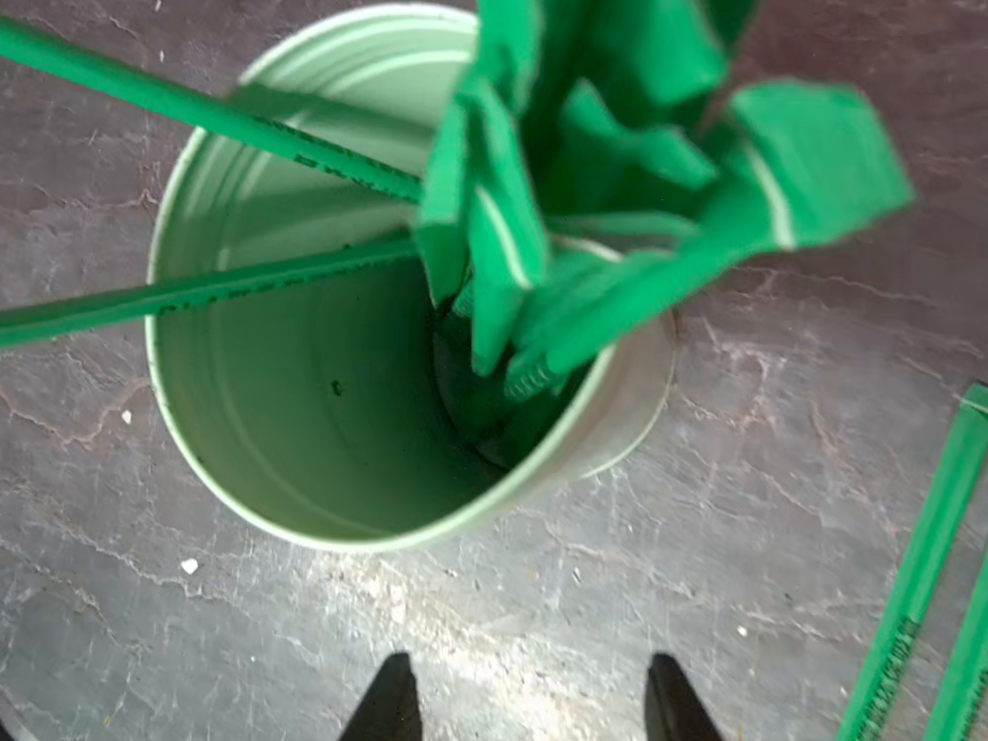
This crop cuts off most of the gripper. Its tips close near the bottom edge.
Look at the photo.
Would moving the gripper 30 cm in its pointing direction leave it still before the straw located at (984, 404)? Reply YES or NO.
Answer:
NO
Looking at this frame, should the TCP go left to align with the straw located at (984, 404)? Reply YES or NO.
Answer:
NO
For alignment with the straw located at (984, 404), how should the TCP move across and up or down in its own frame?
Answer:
right 15.9 cm; down 3.7 cm
